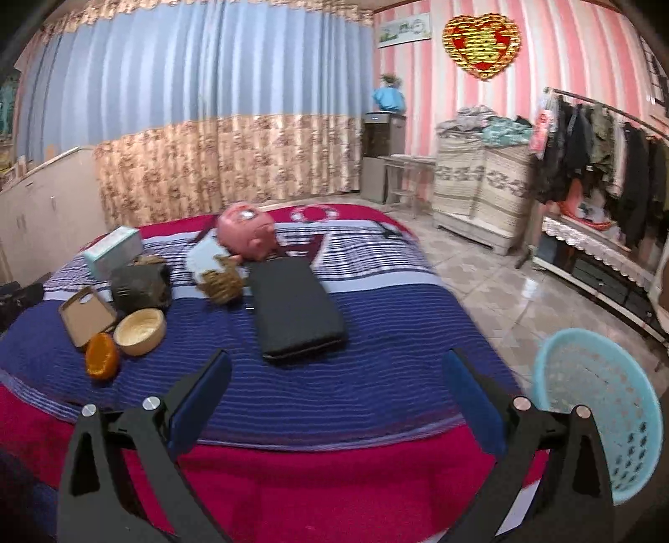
Query: Can you tell how far the point at (309,157) is from the camera? Measure in m.
Result: Looks like 2.56 metres.
Query: what depth is the point at (350,180) at
Measure in m.
Result: Approximately 2.92 metres.
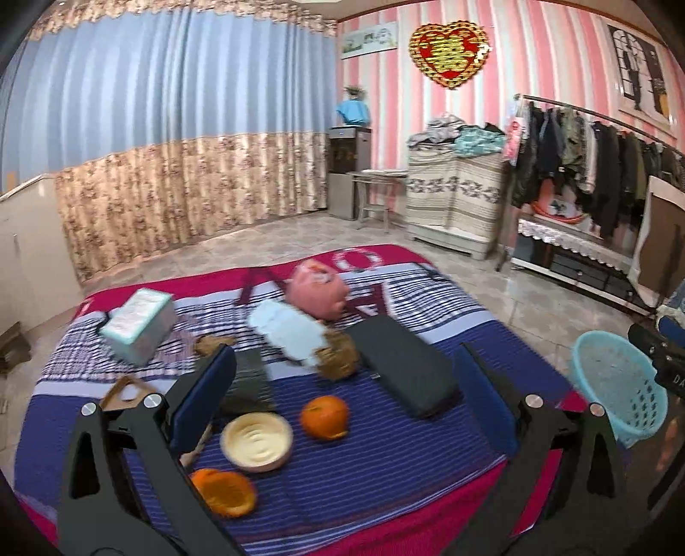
Query: Can you tell how far the point at (245,202) is from the camera? Measure in m.
Result: Looks like 2.44 metres.
Query: what depth is the point at (379,265) at
Measure in m.
Result: Approximately 0.49 metres.
